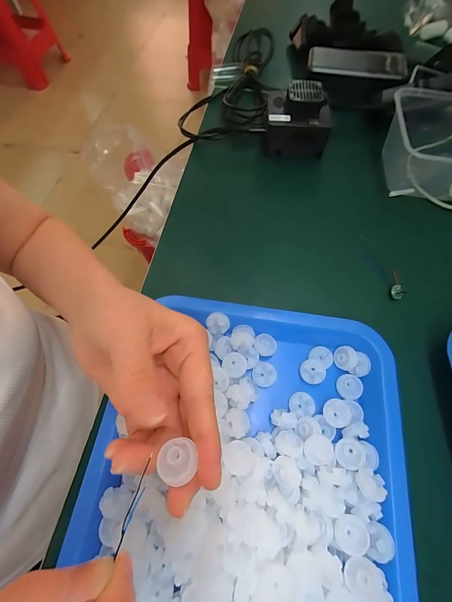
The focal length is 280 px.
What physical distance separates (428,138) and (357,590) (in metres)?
0.47

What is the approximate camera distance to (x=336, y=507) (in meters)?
0.19

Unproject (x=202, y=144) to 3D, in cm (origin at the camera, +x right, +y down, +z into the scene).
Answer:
(-3.2, -21.1, 38.0)

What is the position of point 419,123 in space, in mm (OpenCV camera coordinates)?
(243, -224, 356)

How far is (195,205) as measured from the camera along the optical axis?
44.8cm

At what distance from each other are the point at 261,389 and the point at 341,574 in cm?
12.3

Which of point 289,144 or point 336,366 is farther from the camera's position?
point 289,144

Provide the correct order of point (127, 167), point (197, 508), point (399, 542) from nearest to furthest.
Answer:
point (197, 508) < point (399, 542) < point (127, 167)

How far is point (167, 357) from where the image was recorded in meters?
0.17

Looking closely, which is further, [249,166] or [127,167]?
[127,167]

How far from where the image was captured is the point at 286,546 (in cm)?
17.7

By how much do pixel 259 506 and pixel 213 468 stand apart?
73 mm

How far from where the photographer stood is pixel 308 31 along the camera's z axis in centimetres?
41.7

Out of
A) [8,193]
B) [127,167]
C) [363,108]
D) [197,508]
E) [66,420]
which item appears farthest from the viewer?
[127,167]

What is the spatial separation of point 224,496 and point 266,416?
2.71 inches

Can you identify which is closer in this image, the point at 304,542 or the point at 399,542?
the point at 304,542

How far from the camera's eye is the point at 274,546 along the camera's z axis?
175mm

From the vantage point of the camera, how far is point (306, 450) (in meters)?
0.21

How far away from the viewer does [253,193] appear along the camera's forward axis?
409 millimetres

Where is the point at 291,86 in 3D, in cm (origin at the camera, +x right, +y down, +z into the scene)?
(7.7, -25.4, 33.4)

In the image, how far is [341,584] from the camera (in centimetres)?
17.4

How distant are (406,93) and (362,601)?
443mm

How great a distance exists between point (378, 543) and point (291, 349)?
144 millimetres
